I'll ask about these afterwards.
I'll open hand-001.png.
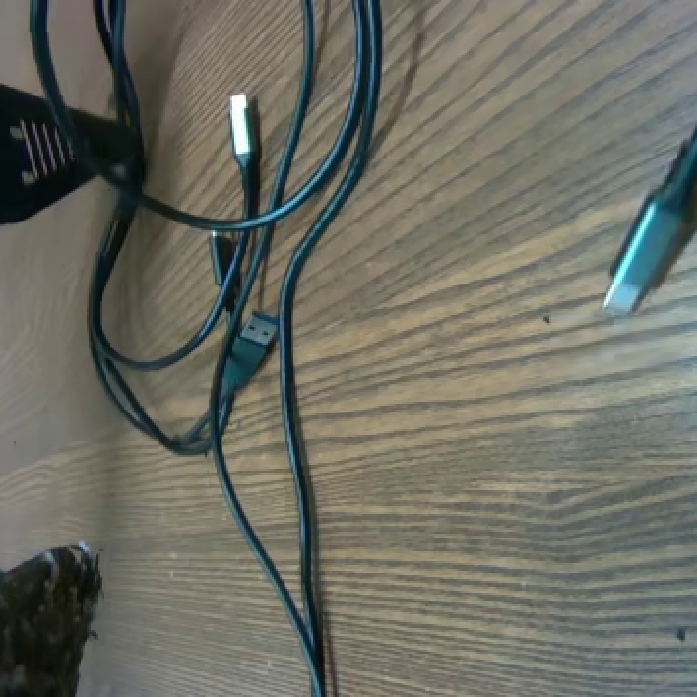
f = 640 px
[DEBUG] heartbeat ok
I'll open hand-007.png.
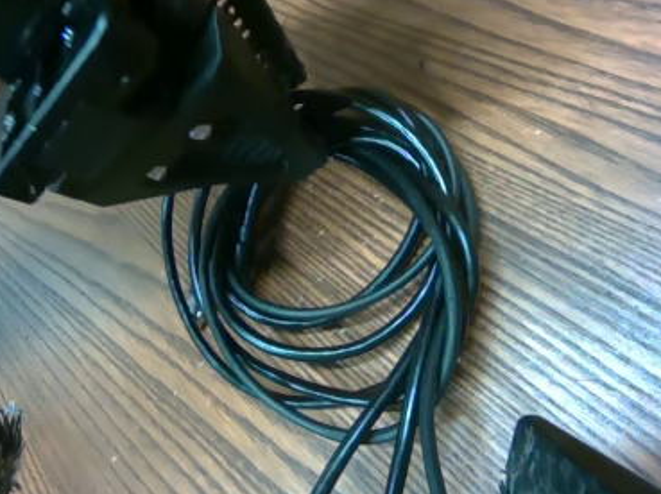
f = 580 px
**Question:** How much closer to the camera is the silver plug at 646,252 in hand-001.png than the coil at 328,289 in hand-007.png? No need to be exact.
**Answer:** 6 centimetres

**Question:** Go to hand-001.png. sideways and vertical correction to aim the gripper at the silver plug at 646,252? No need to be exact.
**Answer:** right: 6 centimetres; up: 3 centimetres

